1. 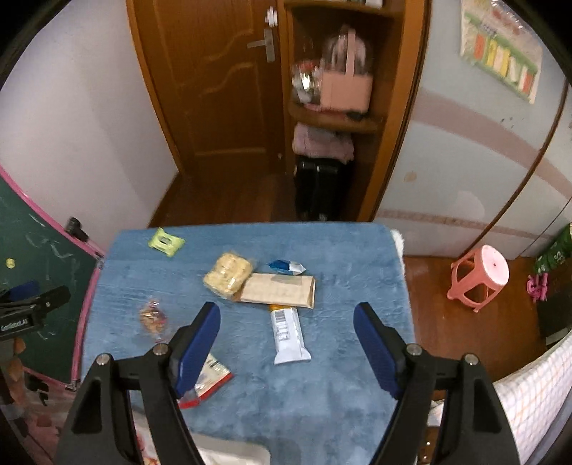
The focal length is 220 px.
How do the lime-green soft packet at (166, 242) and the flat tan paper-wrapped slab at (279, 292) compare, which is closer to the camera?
The closer one is the flat tan paper-wrapped slab.
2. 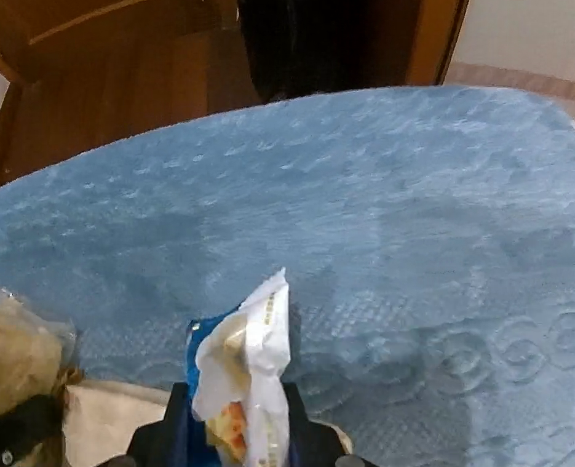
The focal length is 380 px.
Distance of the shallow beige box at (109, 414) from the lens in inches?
That's 4.8 inches.
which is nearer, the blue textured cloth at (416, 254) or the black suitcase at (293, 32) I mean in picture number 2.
The blue textured cloth, by the look of it.
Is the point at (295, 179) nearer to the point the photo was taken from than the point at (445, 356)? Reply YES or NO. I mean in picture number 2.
NO.
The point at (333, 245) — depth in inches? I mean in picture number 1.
I'd estimate 16.1 inches.
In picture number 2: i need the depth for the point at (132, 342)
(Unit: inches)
5.6 inches or so.
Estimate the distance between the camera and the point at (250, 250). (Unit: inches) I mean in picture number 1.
Its depth is about 16.2 inches.
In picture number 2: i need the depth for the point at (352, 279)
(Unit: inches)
It's 5.8 inches away.
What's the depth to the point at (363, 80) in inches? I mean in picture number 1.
21.2 inches, roughly.
